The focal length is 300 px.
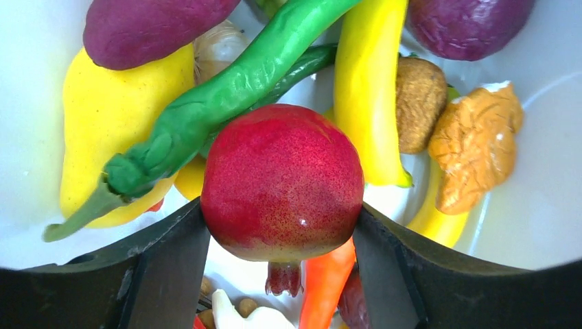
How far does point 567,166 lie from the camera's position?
0.539 feet

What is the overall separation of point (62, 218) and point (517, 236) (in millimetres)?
279

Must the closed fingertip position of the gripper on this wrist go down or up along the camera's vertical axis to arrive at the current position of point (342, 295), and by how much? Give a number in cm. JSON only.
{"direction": "down", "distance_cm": 8.8}

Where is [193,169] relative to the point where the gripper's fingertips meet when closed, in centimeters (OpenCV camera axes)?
(-6.1, -1.7, 5.5)

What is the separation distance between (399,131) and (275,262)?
0.416ft

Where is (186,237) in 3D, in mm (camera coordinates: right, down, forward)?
(-36, 26, 108)

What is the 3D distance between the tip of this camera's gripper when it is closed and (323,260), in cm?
10.0

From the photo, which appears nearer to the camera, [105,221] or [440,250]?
[440,250]

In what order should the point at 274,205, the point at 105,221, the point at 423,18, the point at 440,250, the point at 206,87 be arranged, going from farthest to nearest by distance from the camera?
the point at 423,18, the point at 105,221, the point at 206,87, the point at 274,205, the point at 440,250

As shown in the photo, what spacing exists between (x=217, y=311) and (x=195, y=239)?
147mm

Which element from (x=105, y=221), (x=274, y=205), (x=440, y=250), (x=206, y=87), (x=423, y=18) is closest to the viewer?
(x=440, y=250)

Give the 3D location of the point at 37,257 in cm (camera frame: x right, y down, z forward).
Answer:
(-12.6, 4.6, 14.9)

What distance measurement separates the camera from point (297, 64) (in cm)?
19.2

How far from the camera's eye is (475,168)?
185 mm

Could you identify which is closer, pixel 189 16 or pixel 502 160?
pixel 189 16

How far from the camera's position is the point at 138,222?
224 mm

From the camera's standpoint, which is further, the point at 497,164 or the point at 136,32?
the point at 497,164

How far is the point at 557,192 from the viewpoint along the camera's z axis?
0.170 meters

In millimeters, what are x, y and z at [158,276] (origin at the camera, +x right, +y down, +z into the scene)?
(-37, 32, 85)

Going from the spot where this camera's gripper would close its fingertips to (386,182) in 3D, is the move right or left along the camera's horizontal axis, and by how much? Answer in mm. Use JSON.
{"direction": "right", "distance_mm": 67}

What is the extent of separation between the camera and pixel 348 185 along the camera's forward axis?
11.6 cm

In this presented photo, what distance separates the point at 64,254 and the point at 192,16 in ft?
0.500

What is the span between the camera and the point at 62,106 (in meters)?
0.145

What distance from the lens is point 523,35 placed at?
0.614 feet

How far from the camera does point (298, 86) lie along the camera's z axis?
0.719 feet

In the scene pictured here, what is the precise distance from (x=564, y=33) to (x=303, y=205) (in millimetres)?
185

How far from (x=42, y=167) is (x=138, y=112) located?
0.174 feet
